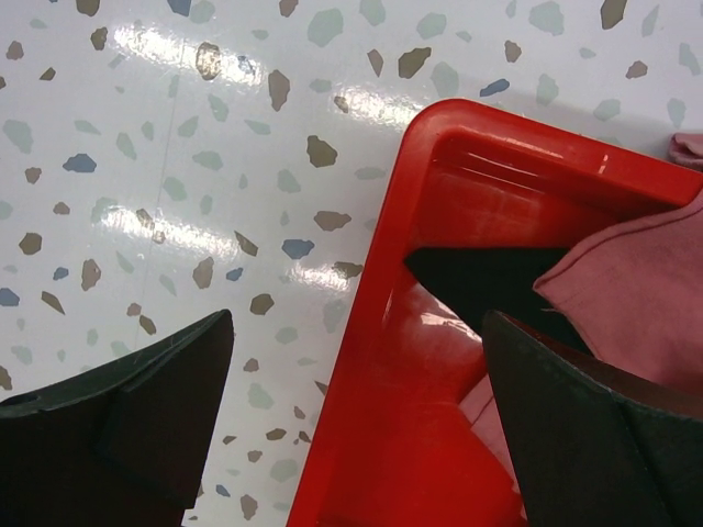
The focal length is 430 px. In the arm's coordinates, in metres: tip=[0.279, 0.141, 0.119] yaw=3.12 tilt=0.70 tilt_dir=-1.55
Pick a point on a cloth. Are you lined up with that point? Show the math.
Cloth: at (687, 145)
Going straight down, the gripper lands at: (359, 300)
Offset right in the image ≈ 0.161 m
Offset up in the image ≈ 0.067 m
Image right, in the arm's axes = (cos(yaw), sin(yaw)) = (cos(3.12), sin(3.12)) = (-1.000, 0.022)
Image up, in the arm's axes = (-sin(yaw), cos(yaw)) = (-0.022, -1.000)
Move = offset right × image right + offset up × image up = 0.161 × (-1.000, 0.022) + 0.067 × (-0.022, -1.000) = (-0.162, -0.063) m
Goal = tip + move = (0.279, 0.141) + (-0.162, -0.063) = (0.117, 0.078) m
Length of the move = √((-0.162)² + (-0.063)²) = 0.174 m
Lined up (within 0.02 m)? 0.174 ≥ 0.02, so no
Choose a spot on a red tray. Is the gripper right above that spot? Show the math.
Red tray: at (487, 176)
Going straight down, the gripper lands at: (359, 300)
Offset right in the image ≈ 0.067 m
Offset up in the image ≈ 0.052 m
Image right, in the arm's axes = (cos(yaw), sin(yaw)) = (cos(3.12), sin(3.12)) = (-1.000, 0.022)
Image up, in the arm's axes = (-sin(yaw), cos(yaw)) = (-0.022, -1.000)
Move = offset right × image right + offset up × image up = 0.067 × (-1.000, 0.022) + 0.052 × (-0.022, -1.000) = (-0.068, -0.051) m
Goal = tip + move = (0.279, 0.141) + (-0.068, -0.051) = (0.211, 0.090) m
Length of the move = √((-0.068)² + (-0.051)²) = 0.085 m
Lined up (within 0.02 m)? 0.085 ≥ 0.02, so no
